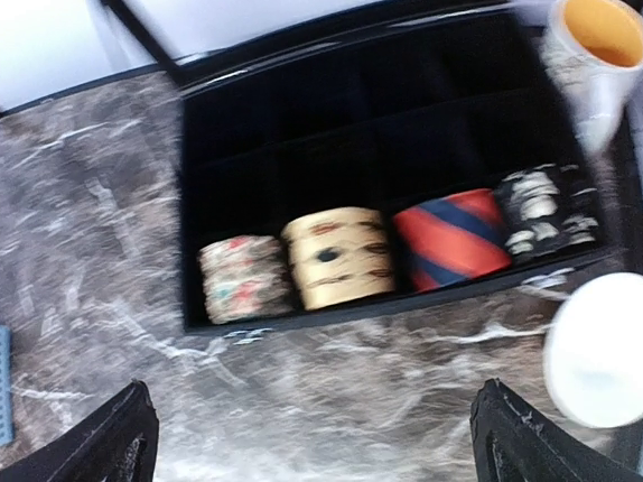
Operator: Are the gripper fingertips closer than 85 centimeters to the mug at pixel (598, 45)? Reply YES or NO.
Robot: YES
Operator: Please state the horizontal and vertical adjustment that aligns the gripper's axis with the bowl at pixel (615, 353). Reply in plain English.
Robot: In the end effector's frame, pointing the fingers straight at the bowl at pixel (615, 353) calls for a shift of 24 centimeters right and 11 centimeters down.
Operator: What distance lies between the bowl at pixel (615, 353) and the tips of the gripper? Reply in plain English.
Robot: The Euclidean distance from the gripper fingertips to the bowl at pixel (615, 353) is 28 centimeters.
